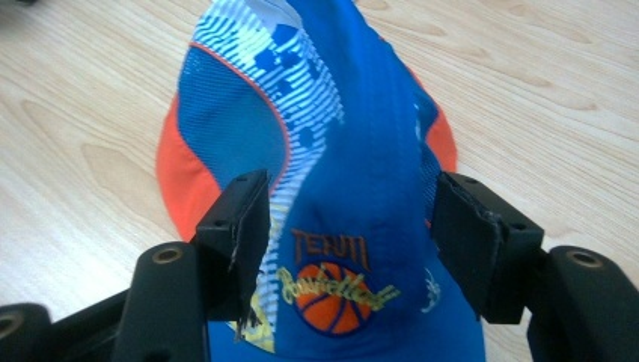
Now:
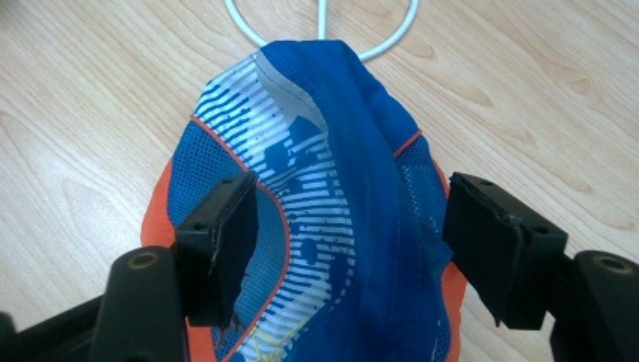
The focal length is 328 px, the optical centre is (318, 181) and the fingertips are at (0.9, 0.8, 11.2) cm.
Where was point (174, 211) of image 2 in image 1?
[185, 125]
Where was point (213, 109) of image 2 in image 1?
[207, 34]
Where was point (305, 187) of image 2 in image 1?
[293, 87]
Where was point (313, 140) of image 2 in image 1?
[293, 41]
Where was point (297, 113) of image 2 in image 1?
[277, 22]
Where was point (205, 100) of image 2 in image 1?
[200, 29]
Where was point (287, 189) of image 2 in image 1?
[278, 92]
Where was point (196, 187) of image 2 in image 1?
[203, 100]
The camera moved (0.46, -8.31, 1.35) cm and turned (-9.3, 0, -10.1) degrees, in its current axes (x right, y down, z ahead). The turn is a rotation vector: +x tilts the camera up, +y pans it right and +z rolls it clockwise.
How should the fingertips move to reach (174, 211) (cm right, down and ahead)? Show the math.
In image 1: (185, 125)
Lens distortion: small
Without the rotation = (185, 125) rotated by (9.3, 0, 10.1) degrees = (196, 44)
Shift in y = 44 − 211 = -167 px
Pixels from centre = 44 − 181 = -137 px
Depth = (focal length × move down − pixels from centre × move ahead) ÷ shift = (328 × (-8.31) − (-137) × 1.35) ÷ (-167) = (-2725.68 − (-184.95)) ÷ (-167) = -2540.73 ÷ (-167) = 15.2 cm
Right of the camera = (x − centre x) × depth ÷ focal length = (174 − 318) × 15.2 ÷ 328 = -6.7 cm
Down from the camera = (y − centre y) × depth ÷ focal length = (211 − 181) × 15.2 ÷ 328 = 1.4 cm
From the fingertips = (right, down, depth) − fingertips = (-6.7, 1.4, 15.2) − (0.9, 0.8, 11.2) = (-7.6, 0.6, 4.0) cm
Between the fingers? no
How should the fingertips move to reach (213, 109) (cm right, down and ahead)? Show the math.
In image 1: (207, 34)
Lens distortion: small
Without the rotation = (207, 34) rotated by (9.3, 0, 10.1) degrees = (231, -55)
Shift in y = -55 − 109 = -164 px
Pixels from centre = -55 − 181 = -236 px
Depth = (focal length × move down − pixels from centre × move ahead) ÷ shift = (328 × (-8.31) − (-236) × 1.35) ÷ (-164) = (-2725.68 − (-318.6)) ÷ (-164) = -2407.08 ÷ (-164) = 14.7 cm
Right of the camera = (x − centre x) × depth ÷ focal length = (213 − 318) × 14.7 ÷ 328 = -4.7 cm
Down from the camera = (y − centre y) × depth ÷ focal length = (109 − 181) × 14.7 ÷ 328 = -3.2 cm
From the fingertips = (right, down, depth) − fingertips = (-4.7, -3.2, 14.7) − (0.9, 0.8, 11.2) = (-5.6, -4.0, 3.5) cm
Between the fingers? no
